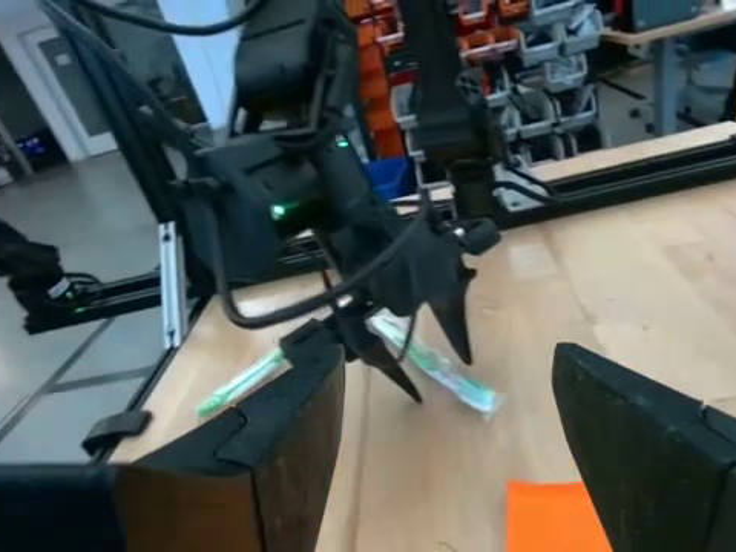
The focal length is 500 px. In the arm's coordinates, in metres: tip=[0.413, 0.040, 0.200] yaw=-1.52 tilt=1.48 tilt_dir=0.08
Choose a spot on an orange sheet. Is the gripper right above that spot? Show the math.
Orange sheet: at (552, 519)
Where the gripper would land: below the picture
Gap right in the picture ≈ 0.025 m
Gap up in the picture ≈ 0.099 m
Picture right, in the arm's axes = (cos(yaw), sin(yaw)) = (cos(-1.52), sin(-1.52)) = (0.051, -0.999)
Picture up, in the arm's axes = (-sin(yaw), cos(yaw)) = (0.999, 0.051)
Move = gap right * picture right + gap up * picture up = 0.025 * (0.051, -0.999) + 0.099 * (0.999, 0.051) = (0.100, -0.020) m
Target = tip + move = (0.413, 0.040) + (0.100, -0.020) = (0.513, 0.020) m
Length of the move = sqrt(0.100^2 + (-0.020)^2) = 0.102 m
Lined up (within 0.02 m)? 0.102 >= 0.02, so no
